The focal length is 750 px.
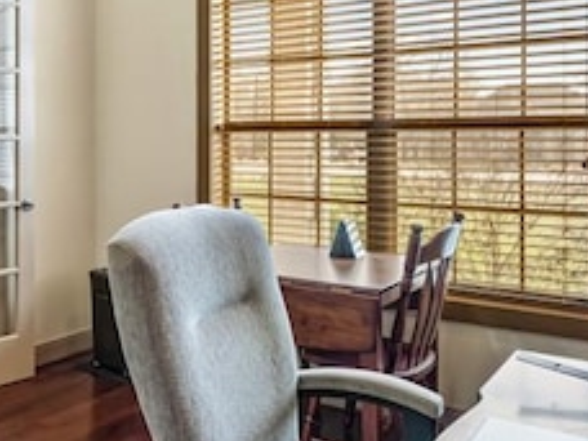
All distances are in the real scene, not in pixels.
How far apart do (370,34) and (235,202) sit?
1.02m

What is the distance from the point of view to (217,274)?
1621mm

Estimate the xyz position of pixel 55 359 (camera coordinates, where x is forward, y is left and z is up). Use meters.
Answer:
(4.03, 1.33, -0.78)

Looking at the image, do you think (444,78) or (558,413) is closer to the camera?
(558,413)

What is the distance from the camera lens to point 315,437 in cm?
310

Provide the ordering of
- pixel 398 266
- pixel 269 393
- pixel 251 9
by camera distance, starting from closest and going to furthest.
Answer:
pixel 269 393
pixel 398 266
pixel 251 9

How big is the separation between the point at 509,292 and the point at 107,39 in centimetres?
247

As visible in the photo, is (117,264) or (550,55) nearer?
(117,264)

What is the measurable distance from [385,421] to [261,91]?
1.70 m

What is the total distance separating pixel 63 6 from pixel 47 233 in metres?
1.26

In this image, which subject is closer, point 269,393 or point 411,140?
point 269,393

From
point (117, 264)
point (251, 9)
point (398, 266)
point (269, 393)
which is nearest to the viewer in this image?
point (117, 264)

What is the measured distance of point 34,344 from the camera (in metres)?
3.81

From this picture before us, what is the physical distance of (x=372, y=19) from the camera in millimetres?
3516

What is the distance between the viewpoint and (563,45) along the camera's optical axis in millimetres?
3180

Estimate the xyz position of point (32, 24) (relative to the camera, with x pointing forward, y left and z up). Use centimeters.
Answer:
(368, 136, 102)

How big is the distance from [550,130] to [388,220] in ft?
2.46

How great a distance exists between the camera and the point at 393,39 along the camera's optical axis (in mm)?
3481

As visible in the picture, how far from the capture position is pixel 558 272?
3295 millimetres

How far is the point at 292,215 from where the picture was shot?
3.79 metres

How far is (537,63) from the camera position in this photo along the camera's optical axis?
3235 millimetres

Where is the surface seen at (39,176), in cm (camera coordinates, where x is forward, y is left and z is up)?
(387, 138, 24)

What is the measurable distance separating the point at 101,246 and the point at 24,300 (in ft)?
2.33
